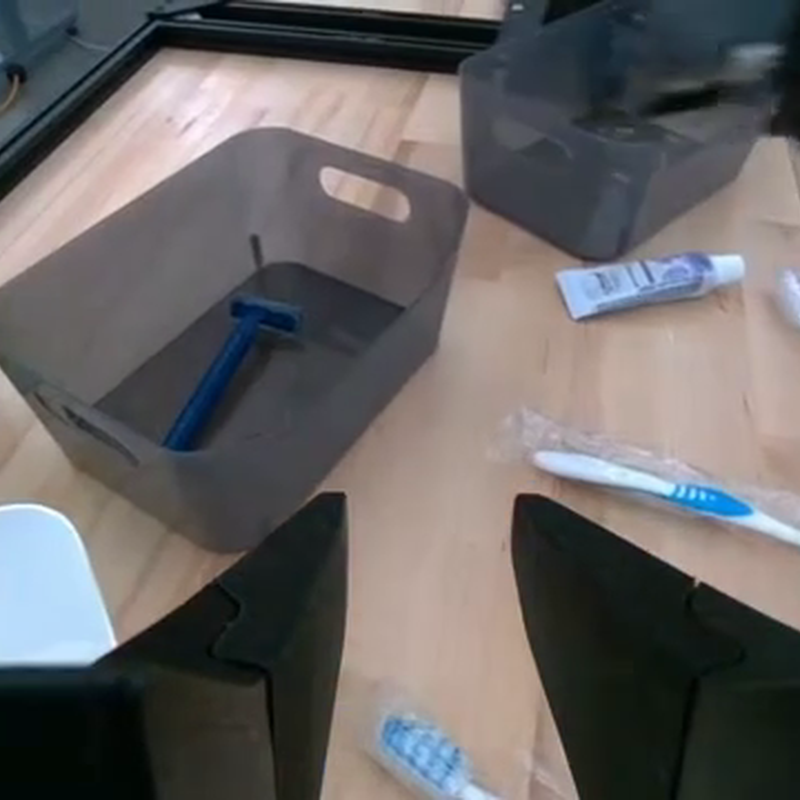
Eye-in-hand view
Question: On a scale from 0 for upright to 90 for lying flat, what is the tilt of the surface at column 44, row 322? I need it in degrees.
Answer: about 4°

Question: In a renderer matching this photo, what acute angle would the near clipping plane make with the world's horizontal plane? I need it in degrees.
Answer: about 42°

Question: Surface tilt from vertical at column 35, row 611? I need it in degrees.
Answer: about 23°

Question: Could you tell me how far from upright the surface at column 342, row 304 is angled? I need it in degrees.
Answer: about 88°

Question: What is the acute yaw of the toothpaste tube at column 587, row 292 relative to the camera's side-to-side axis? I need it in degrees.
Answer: about 2°

